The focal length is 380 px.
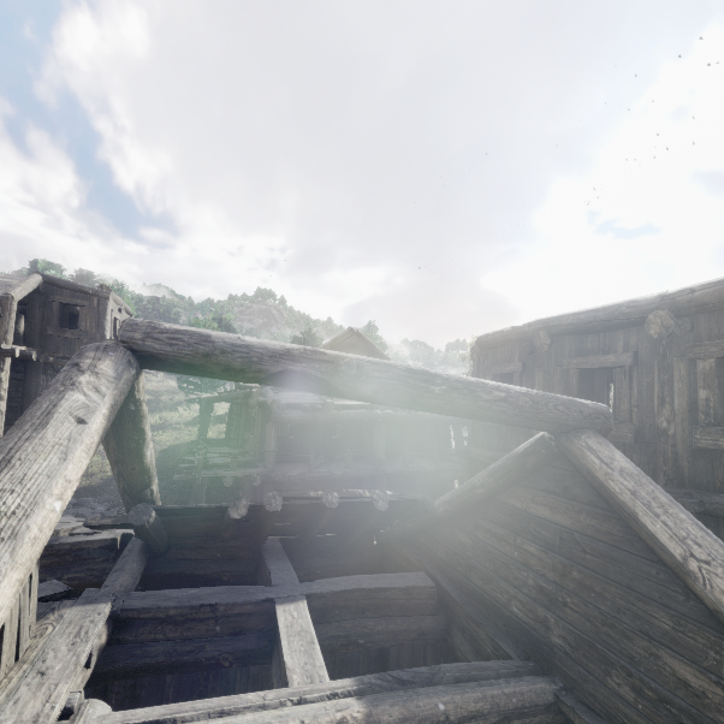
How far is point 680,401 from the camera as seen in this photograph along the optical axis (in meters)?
5.65

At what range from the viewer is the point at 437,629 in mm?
5629

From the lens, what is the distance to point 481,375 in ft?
32.2

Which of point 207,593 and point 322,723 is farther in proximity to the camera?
point 207,593

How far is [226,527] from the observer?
19.1 feet

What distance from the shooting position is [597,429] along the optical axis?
4306mm

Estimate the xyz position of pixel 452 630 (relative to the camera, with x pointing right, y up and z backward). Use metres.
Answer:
(1.28, -3.81, -5.50)

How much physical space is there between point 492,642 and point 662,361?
4654 millimetres

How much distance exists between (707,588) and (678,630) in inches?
21.5

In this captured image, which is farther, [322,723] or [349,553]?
[349,553]

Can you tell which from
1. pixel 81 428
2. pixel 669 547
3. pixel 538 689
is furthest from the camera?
pixel 538 689

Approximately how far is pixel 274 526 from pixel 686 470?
20.9 feet

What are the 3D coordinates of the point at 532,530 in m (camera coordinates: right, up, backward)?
(2.01, -2.01, -4.62)

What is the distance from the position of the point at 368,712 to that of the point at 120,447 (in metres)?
3.45

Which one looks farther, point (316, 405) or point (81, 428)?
point (316, 405)

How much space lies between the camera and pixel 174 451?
24.2 m

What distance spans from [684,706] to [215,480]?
66.4ft

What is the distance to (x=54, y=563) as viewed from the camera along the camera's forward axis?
20.7 ft

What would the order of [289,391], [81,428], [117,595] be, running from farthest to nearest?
[289,391], [117,595], [81,428]

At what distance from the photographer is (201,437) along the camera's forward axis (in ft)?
59.8

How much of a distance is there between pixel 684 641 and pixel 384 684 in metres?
2.54

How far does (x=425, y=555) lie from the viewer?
6.68m

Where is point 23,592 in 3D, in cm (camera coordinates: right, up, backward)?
(-314, -214, -352)
